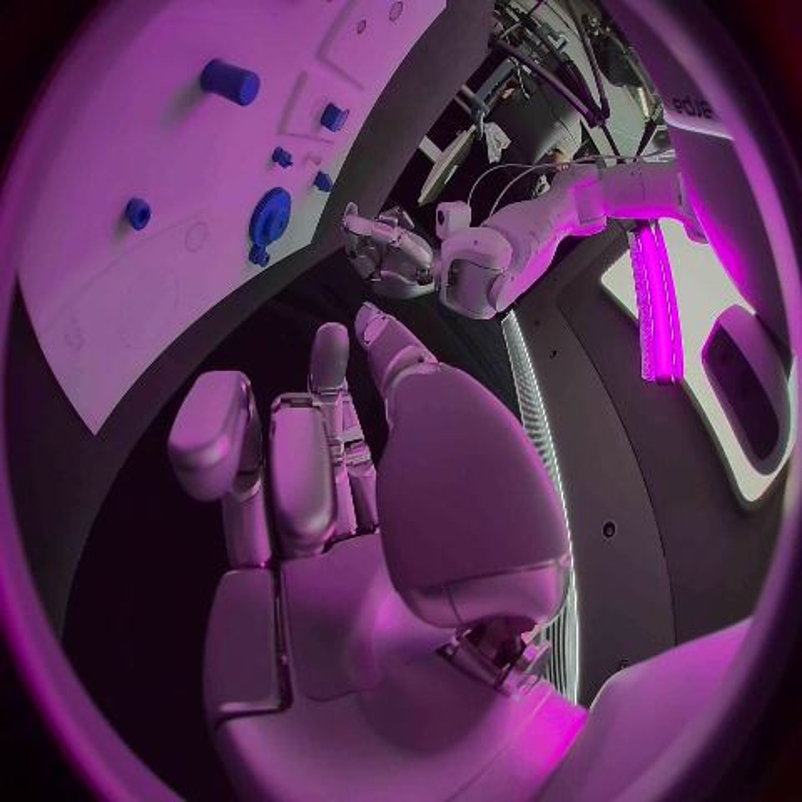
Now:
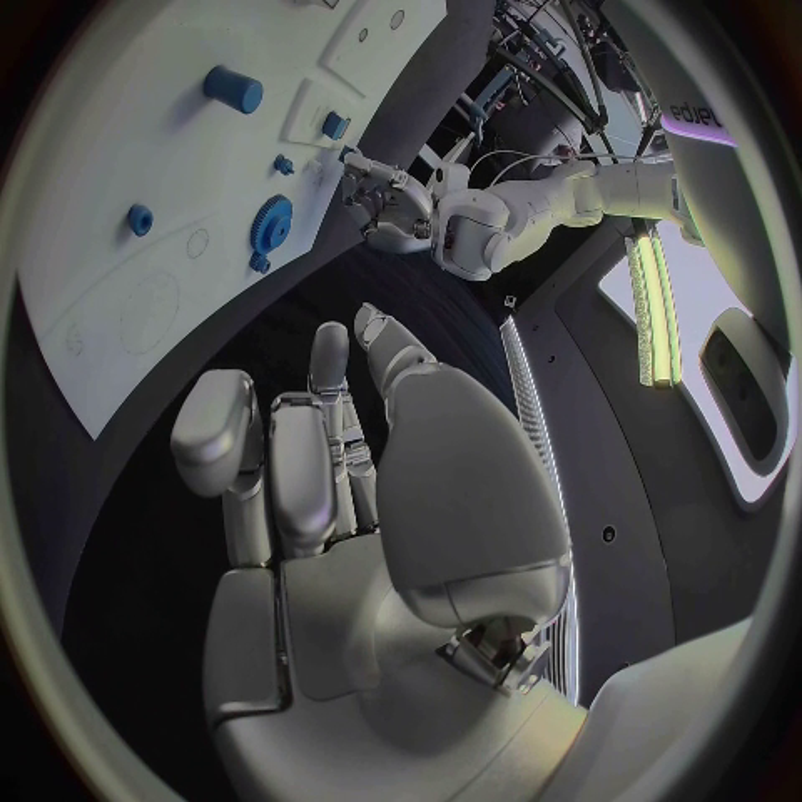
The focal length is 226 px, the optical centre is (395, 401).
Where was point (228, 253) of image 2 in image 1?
[227, 246]
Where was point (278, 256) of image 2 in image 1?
[277, 249]
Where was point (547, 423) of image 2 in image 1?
[548, 420]
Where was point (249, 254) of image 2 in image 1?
[249, 247]
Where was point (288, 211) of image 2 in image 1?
[286, 203]
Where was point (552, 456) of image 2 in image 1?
[553, 454]
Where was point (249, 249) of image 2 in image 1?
[248, 242]
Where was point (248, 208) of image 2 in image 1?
[246, 200]
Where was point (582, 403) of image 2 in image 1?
[583, 398]
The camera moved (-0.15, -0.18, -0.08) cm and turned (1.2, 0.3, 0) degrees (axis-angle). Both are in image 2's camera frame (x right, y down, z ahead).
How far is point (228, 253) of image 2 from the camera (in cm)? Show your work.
In image 1: (227, 246)
Lens distortion: too large to triangulate
Depth ≈ 17.4 cm
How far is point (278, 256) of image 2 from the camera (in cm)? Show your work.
In image 1: (277, 249)
Lens distortion: too large to triangulate
Depth ≈ 28.0 cm
